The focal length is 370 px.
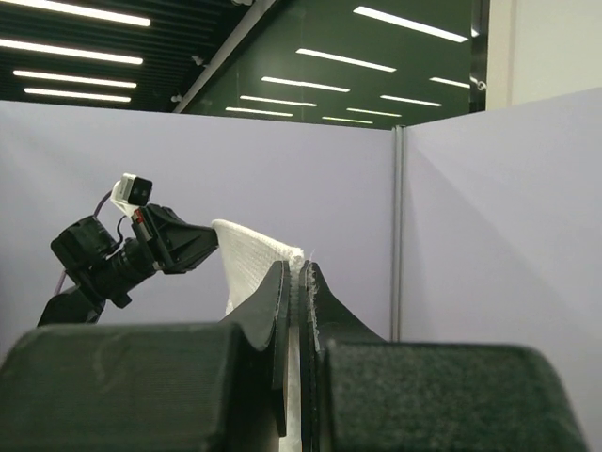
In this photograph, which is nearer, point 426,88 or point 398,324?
point 398,324

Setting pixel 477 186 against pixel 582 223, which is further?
pixel 477 186

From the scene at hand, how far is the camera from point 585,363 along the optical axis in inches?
27.62

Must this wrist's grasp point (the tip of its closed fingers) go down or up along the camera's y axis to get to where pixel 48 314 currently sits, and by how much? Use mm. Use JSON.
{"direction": "down", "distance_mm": 107}

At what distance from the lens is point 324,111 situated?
2788 mm

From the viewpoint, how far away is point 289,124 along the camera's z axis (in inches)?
38.09

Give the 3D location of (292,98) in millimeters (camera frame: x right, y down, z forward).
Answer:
(-84, -1036, 2999)

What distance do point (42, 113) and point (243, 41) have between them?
2.76 metres

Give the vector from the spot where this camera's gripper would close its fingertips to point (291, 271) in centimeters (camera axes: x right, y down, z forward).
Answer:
(-0.1, -0.2, -2.1)

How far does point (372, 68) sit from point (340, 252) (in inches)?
66.39

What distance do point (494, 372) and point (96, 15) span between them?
3.25 m

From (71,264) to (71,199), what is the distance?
0.34m

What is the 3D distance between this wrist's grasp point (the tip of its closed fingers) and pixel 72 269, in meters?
0.49

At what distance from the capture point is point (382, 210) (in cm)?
111.5

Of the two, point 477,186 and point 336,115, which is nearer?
point 477,186

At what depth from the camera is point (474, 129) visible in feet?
2.99

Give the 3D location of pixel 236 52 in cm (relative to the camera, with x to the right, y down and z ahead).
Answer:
(-62.3, -163.7, 346.4)

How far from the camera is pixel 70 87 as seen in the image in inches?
139.88

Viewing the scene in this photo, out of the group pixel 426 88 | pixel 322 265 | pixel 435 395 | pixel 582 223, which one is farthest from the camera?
pixel 426 88

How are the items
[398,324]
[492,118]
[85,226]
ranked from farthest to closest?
[398,324]
[492,118]
[85,226]

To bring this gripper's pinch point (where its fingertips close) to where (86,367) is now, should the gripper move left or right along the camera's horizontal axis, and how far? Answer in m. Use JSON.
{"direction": "left", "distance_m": 0.016}

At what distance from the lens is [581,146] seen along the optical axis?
0.70 m

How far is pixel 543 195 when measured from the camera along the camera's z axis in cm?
76.6

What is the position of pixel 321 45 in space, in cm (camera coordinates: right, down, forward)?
(13.9, -132.8, 270.8)

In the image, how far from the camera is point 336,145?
103.1cm

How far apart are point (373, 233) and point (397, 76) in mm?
1428

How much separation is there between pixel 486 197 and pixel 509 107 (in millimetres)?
208
